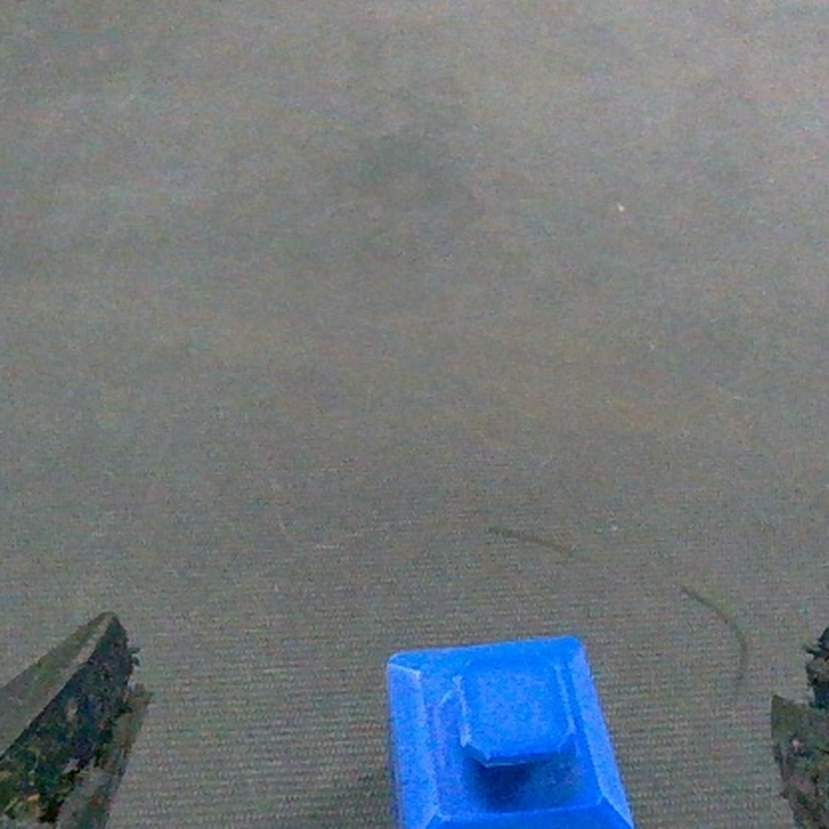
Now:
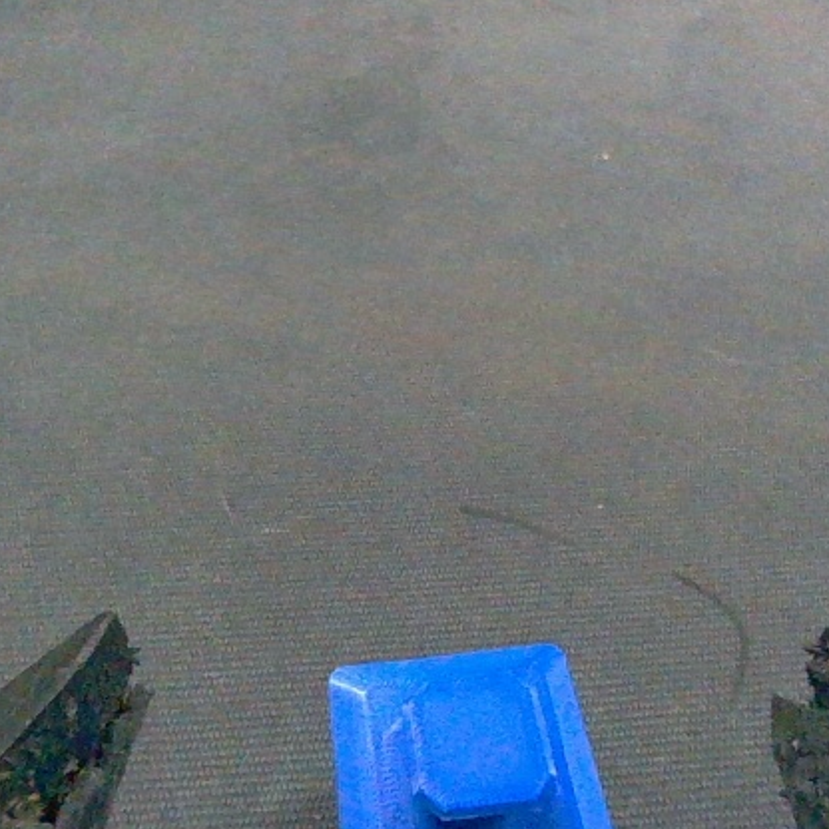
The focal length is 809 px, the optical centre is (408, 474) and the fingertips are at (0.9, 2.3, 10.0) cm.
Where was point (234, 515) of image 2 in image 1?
[289, 533]
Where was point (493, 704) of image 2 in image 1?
[525, 677]
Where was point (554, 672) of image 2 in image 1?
[575, 657]
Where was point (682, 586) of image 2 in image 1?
[688, 599]
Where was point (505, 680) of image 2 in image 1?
[534, 660]
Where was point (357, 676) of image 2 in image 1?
[411, 659]
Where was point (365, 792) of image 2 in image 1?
[421, 749]
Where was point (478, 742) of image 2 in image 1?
[513, 705]
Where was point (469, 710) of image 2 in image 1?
[506, 681]
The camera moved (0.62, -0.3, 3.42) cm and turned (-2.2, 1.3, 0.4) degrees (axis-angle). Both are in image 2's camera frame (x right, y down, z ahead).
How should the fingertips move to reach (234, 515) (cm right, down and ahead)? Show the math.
In image 1: (289, 533)
Lens distortion: small
Without the rotation = (289, 533) rotated by (2.2, -1.3, -0.4) degrees = (271, 503)
Shift in x = 271 − 234 = 37 px
Pixels from centre = 271 − 408 = -137 px
Depth = (focal length × move right − pixels from centre × move ahead) ÷ shift = (809 × 0.62 − (-137) × 3.42) ÷ 37 = (501.58 − (-468.54)) ÷ 37 = 970.12 ÷ 37 = 26.2 cm
Right of the camera = (x − centre x) × depth ÷ focal length = (234 − 408) × 26.2 ÷ 809 = -5.6 cm
Down from the camera = (y − centre y) × depth ÷ focal length = (515 − 474) × 26.2 ÷ 809 = 1.3 cm
Offset = (right, down, depth) − fingertips = (-5.6, 1.3, 26.2) − (0.9, 2.3, 10.0) = (-6.5, -1.0, 16.2) cm
Is that point where the fingertips would close? no
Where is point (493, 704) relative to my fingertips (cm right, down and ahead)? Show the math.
In image 1: (525, 677)
Lens distortion: small
Without the rotation = (525, 677) rotated by (2.2, -1.3, -0.4) degrees = (507, 643)
Shift in y = 643 − 704 = -61 px
Pixels from centre = 643 − 474 = 169 px
Depth = (focal length × move down − pixels from centre × move ahead) ÷ shift = (809 × (-0.3) − 169 × 3.42) ÷ (-61) = (-242.7 − 577.98) ÷ (-61) = -820.68 ÷ (-61) = 13.5 cm
Right of the camera = (x − centre x) × depth ÷ focal length = (493 − 408) × 13.5 ÷ 809 = 1.4 cm
Down from the camera = (y − centre y) × depth ÷ focal length = (704 − 474) × 13.5 ÷ 809 = 3.8 cm
Offset = (right, down, depth) − fingertips = (1.4, 3.8, 13.5) − (0.9, 2.3, 10.0) = (0.5, 1.5, 3.5) cm
Is that point where the fingertips would close? no
